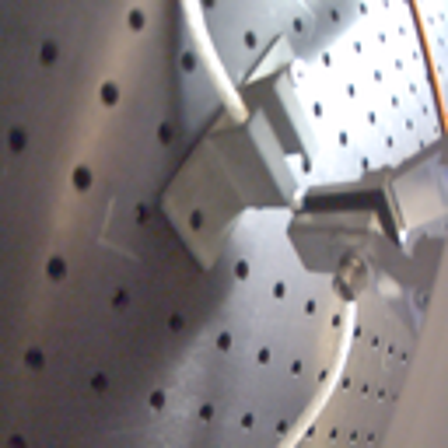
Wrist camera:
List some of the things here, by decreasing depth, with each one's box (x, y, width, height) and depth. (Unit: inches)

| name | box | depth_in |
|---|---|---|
| metal bracket | [161, 38, 154, 232] | 5.7 |
| white cable | [178, 0, 70, 122] | 5.1 |

